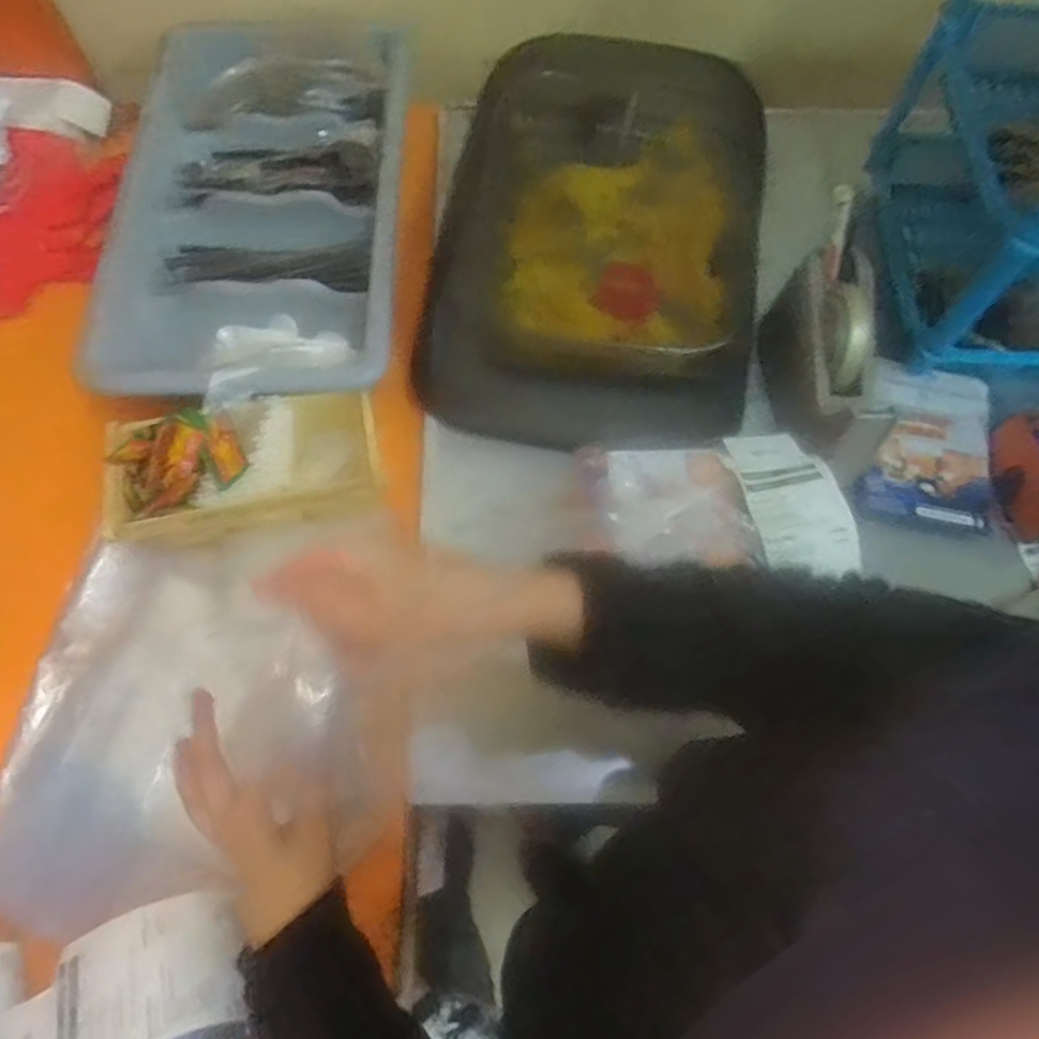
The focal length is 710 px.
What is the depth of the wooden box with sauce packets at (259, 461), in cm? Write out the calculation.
Opposite edges: (102, 494), (377, 448)
Physical span ≈ 24.6 cm
Apparent span = √((377 − 102)² + (494 − 448)²) = 279 px
Depth = focal length × physical span ÷ apparent span = 710 × 24.6 ÷ 279 = 62.6 cm
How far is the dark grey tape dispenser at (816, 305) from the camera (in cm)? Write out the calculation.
Opposite edges: (834, 189), (834, 446)
Physical span ≈ 22.8 cm
Apparent span = 446 − 189 = 257 px
Depth = focal length × physical span ÷ apparent span = 710 × 22.8 ÷ 257 = 63.0 cm
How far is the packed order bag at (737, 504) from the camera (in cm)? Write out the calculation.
Opposite edges: (578, 490), (851, 508)
Physical span ≈ 20.3 cm
Apparent span = √((851 − 578)² + (508 − 490)²) = 274 px
Depth = focal length × physical span ÷ apparent span = 710 × 20.3 ÷ 274 = 52.6 cm
